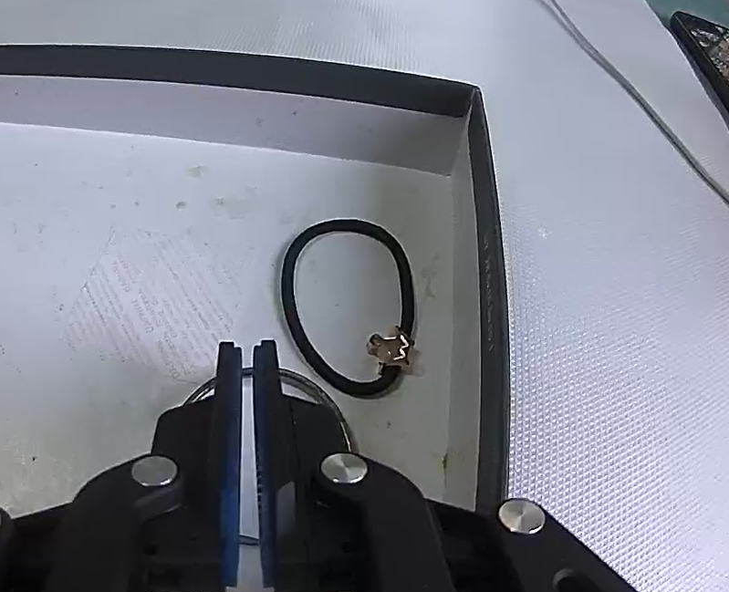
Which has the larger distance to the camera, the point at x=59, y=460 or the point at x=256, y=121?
It would be the point at x=256, y=121.
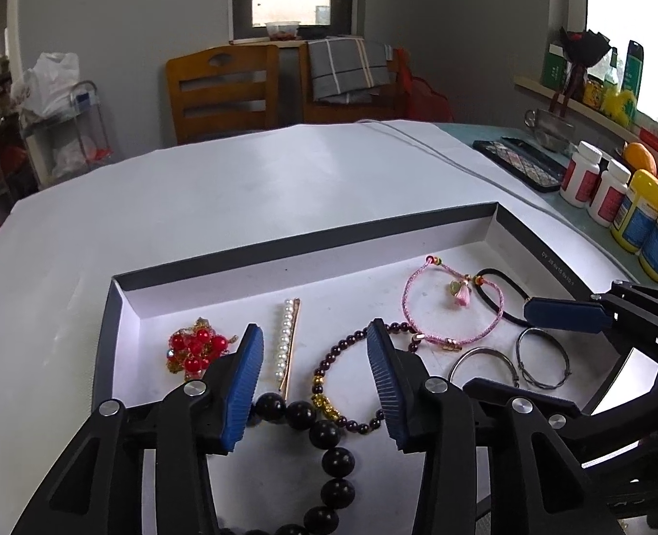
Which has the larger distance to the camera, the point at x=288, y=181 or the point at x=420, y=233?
It would be the point at x=288, y=181.
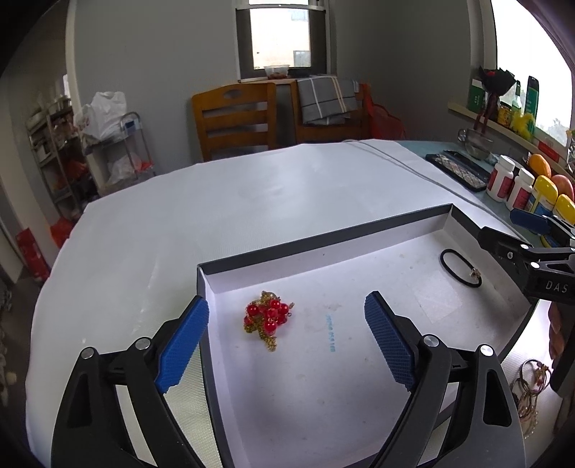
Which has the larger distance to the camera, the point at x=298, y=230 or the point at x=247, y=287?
It would be the point at x=298, y=230.
